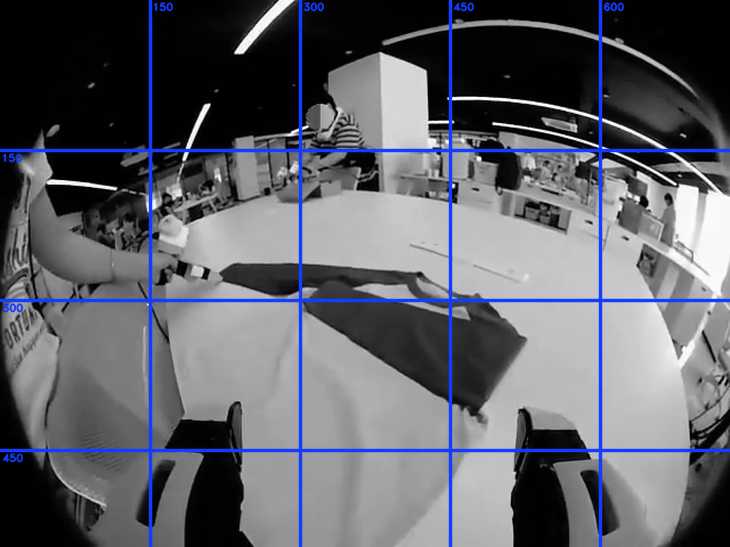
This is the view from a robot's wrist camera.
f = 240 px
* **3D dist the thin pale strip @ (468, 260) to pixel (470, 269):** 2 inches
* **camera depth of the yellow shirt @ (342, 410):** 9 inches
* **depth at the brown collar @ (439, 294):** 16 inches
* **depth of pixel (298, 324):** 14 inches
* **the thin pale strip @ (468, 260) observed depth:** 20 inches
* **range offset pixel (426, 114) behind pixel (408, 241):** 80 inches
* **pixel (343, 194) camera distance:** 52 inches
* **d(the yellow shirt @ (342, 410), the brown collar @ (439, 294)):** 10 inches
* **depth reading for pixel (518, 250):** 23 inches
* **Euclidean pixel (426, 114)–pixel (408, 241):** 127 inches
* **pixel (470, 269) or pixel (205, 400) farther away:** pixel (470, 269)
